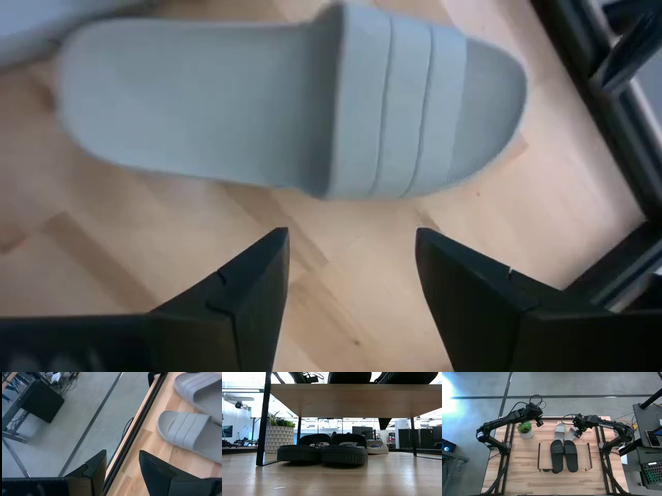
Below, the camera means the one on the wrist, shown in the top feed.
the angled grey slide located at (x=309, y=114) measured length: 26.1 cm.
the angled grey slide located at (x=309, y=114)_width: 9.1 cm.
